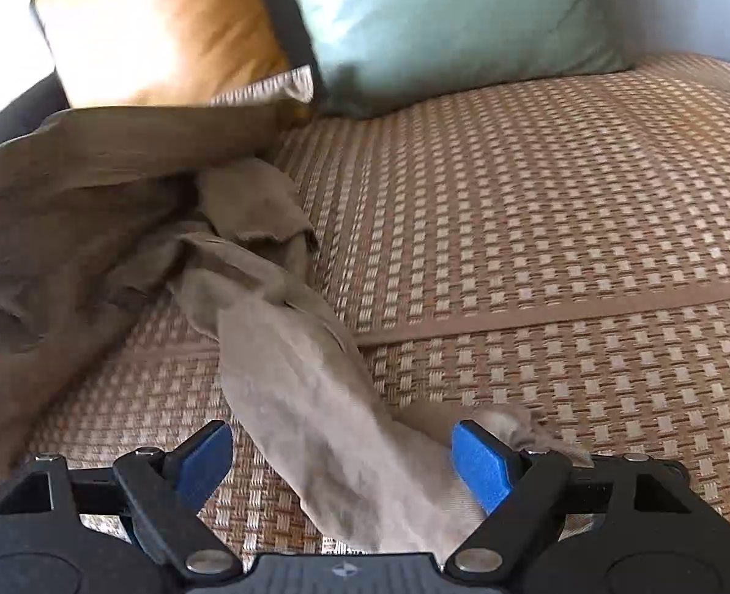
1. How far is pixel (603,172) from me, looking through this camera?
0.324 metres
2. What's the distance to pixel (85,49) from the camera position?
0.537 metres
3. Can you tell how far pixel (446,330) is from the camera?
0.267 metres
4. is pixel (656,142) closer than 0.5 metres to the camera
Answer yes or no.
Yes
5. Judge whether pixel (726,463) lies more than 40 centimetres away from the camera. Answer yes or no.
No
